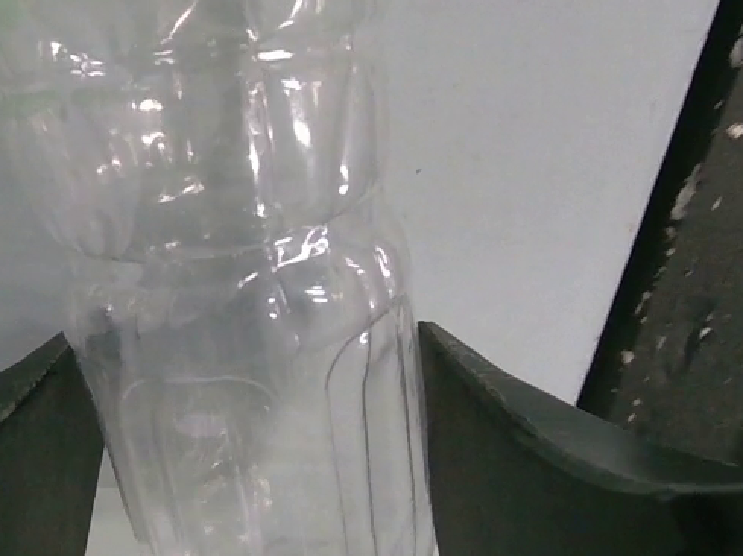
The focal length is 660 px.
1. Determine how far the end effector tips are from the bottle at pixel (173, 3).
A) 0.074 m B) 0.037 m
A
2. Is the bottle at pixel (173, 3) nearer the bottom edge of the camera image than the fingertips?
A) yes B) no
B
